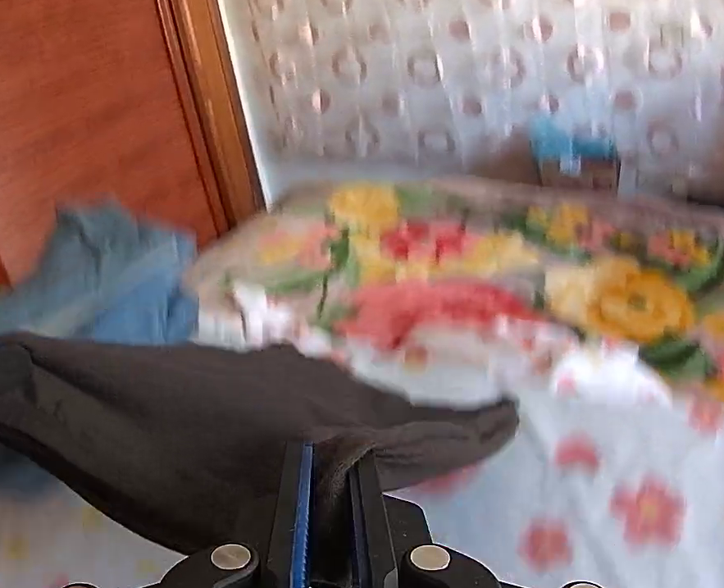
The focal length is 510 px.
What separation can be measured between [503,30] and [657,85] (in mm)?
604

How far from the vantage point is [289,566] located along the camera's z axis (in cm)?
7.1

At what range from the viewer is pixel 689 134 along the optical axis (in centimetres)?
157.2

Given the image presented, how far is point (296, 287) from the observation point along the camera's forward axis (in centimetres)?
107.6

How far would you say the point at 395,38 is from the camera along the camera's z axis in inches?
71.62

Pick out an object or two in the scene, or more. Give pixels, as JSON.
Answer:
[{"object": "pants", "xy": [184, 420]}]

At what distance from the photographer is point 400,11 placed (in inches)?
68.96

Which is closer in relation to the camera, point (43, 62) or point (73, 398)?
point (73, 398)

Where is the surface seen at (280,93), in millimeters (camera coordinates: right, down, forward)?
(-348, -893, 2130)

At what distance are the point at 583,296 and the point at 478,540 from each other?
0.758m

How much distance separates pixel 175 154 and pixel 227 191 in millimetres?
235

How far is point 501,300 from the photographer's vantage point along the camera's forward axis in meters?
0.973

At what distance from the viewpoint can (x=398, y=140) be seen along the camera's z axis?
6.744 feet

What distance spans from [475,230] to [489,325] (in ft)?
1.279

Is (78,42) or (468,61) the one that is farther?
(468,61)

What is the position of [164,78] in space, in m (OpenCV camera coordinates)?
(-0.460, -0.523, 1.076)

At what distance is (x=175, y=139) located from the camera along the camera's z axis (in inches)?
44.91

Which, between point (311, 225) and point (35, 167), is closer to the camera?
point (35, 167)
